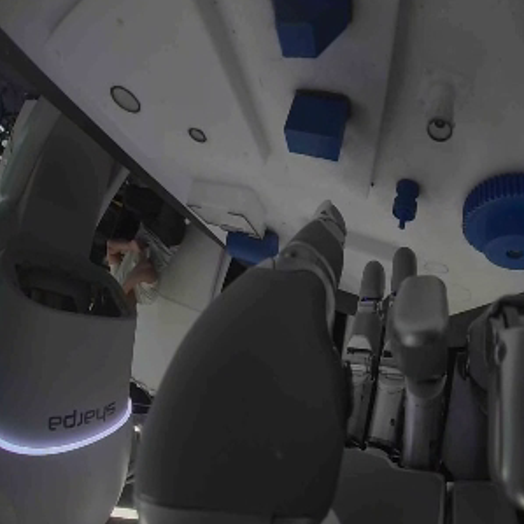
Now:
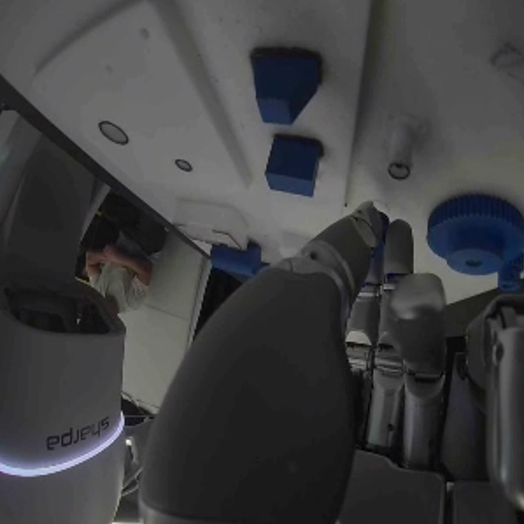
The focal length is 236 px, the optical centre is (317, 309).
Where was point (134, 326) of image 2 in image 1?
[146, 315]
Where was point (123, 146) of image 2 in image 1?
[135, 114]
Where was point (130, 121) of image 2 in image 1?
[142, 86]
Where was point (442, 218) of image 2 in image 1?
[482, 199]
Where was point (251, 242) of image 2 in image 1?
[268, 230]
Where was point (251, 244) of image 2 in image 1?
[268, 232]
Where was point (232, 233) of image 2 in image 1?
[248, 217]
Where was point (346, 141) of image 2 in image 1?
[377, 99]
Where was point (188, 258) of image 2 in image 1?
[207, 250]
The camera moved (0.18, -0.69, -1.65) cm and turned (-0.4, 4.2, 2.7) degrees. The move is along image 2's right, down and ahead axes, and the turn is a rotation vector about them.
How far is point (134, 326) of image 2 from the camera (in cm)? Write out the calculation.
Same point in image 1: (146, 315)
Lens distortion: too large to triangulate
Depth ~ 169.8 cm
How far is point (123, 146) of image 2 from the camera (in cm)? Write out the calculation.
Same point in image 1: (135, 114)
Lens distortion: too large to triangulate
Depth ~ 11.2 cm
